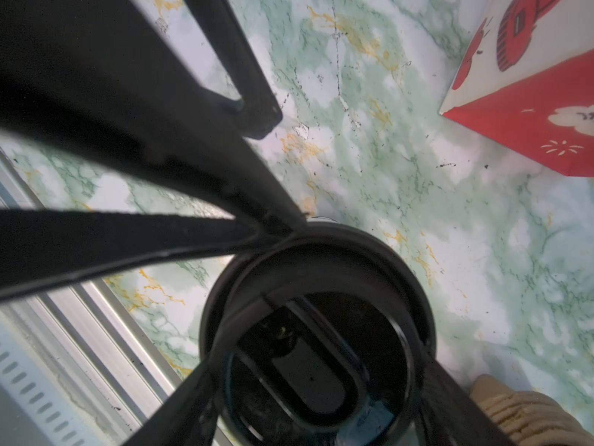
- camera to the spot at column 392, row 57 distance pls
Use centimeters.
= 17.1
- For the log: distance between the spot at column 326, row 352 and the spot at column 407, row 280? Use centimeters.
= 3.6
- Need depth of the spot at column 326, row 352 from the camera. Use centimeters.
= 7.9
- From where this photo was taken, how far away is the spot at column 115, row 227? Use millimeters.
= 54
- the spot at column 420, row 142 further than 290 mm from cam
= no
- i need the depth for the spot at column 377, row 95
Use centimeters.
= 17.7
